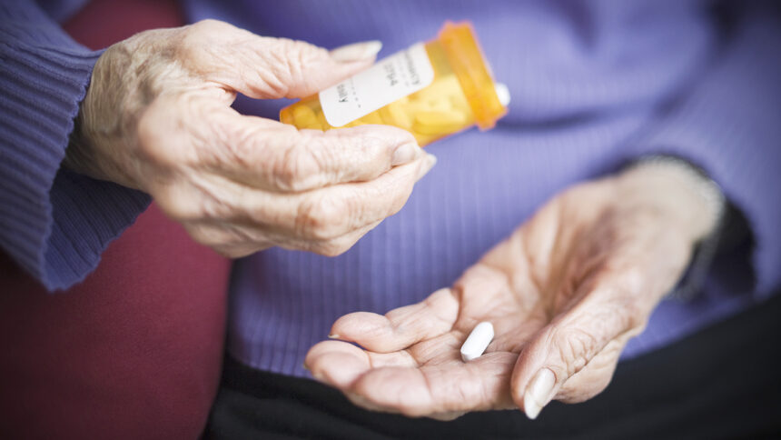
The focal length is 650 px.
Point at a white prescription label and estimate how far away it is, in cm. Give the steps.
Pixel: (377, 85)
Endpoints: (323, 114), (428, 60)
Apparent size = √((428 - 323)² + (114 - 60)²) = 118 px
Real size ≈ 3.6 cm
Distance from the camera = focal length × real size / apparent size = 650 × 3.6 / 118 = 19.8 cm
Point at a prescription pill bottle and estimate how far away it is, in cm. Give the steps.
Pixel: (412, 91)
Endpoints: (280, 116), (503, 85)
Apparent size = √((503 - 280)² + (116 - 85)²) = 225 px
Real size ≈ 7.1 cm
Distance from the camera = focal length × real size / apparent size = 650 × 7.1 / 225 = 20.5 cm
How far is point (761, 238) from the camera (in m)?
0.29
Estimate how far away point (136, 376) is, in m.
0.20
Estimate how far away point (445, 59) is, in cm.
21.1
